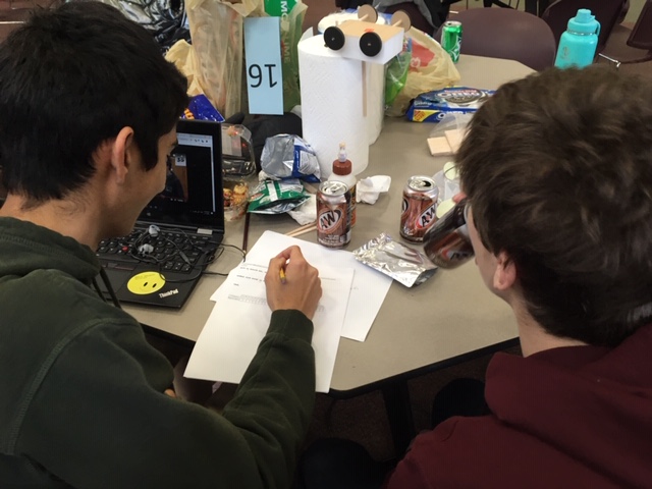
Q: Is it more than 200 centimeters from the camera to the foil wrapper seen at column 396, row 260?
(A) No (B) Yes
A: (A)
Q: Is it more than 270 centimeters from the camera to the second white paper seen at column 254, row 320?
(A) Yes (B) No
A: (B)
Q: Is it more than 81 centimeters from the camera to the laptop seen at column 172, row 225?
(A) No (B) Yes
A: (B)
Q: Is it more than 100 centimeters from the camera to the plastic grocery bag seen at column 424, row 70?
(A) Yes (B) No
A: (A)
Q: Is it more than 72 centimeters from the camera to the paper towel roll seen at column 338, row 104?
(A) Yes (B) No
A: (A)
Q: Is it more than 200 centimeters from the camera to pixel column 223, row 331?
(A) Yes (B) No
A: (B)
